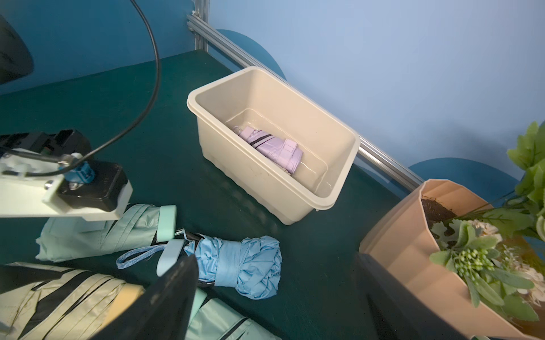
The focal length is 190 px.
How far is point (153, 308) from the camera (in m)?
0.064
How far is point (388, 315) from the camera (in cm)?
7.0
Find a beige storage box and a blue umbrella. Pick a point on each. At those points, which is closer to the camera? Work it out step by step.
Beige storage box: pixel (247, 99), depth ~ 45.7 cm
Blue umbrella: pixel (239, 265), depth ~ 28.5 cm
Compare the depths: 28.5 < 45.7
Closer to the camera: blue umbrella
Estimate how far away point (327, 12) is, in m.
0.438
